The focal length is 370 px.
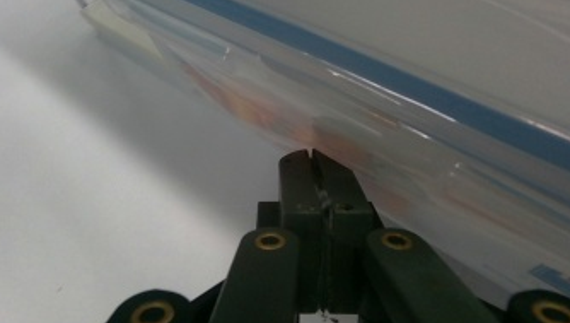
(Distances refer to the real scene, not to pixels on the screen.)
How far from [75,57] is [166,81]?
0.07 m

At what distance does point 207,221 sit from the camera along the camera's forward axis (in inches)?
5.87

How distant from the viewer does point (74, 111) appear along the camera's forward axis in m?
0.19

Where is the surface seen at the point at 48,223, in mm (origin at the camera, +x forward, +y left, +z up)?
(160, 104, -27)

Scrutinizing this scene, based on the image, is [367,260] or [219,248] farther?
[219,248]

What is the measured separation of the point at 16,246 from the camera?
15.7 cm

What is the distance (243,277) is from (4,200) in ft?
0.54

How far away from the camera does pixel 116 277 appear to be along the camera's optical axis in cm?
14.4

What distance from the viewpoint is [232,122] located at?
0.557 feet

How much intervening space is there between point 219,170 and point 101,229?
0.06m

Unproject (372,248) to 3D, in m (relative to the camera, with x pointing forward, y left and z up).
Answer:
(0.070, -0.017, -0.016)

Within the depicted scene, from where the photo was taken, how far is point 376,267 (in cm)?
6.7

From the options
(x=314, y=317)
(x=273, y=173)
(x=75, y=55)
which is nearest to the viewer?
(x=314, y=317)

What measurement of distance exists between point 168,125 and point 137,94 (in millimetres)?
29

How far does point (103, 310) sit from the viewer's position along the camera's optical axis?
5.46 inches

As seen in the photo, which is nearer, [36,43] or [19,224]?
[19,224]

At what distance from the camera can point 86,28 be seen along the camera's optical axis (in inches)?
8.68

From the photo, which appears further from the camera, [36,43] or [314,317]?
[36,43]

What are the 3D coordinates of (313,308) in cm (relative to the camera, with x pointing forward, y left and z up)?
(8.1, -0.6, -3.2)

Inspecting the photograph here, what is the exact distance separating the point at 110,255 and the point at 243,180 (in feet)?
0.20

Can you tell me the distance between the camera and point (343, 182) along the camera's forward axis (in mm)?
91

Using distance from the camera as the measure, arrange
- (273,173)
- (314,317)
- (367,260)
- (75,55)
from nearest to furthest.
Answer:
(367,260) → (314,317) → (273,173) → (75,55)

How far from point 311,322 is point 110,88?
0.15 m
